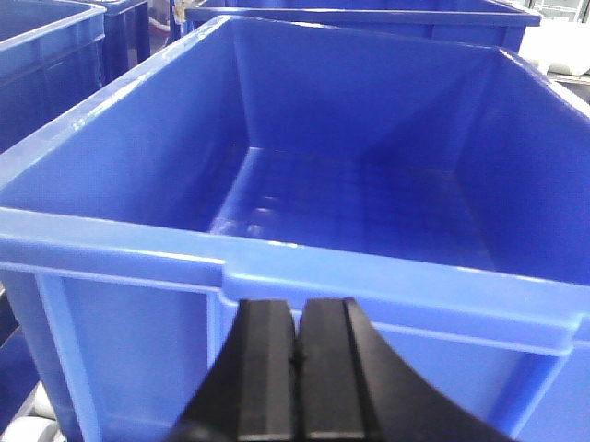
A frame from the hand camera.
**I'd like the distance from the camera to the spot at (265,247). Reply in plain English.**
About 17.3 cm.

**distance from camera to the spot at (358,373)? Reply in plain English.**
8.3 cm, roughly.

**Between the spot at (458,133) and the spot at (243,380), what's closest to the camera? Reply in plain English.**
The spot at (243,380) is nearer.

**The spot at (479,40) or the spot at (552,192), which one's closer? Reply in plain English.**
I'd say the spot at (552,192).

**Need depth of the spot at (272,270) from the camera. Reply in plain English.**
The camera is 16.3 cm from the spot at (272,270).

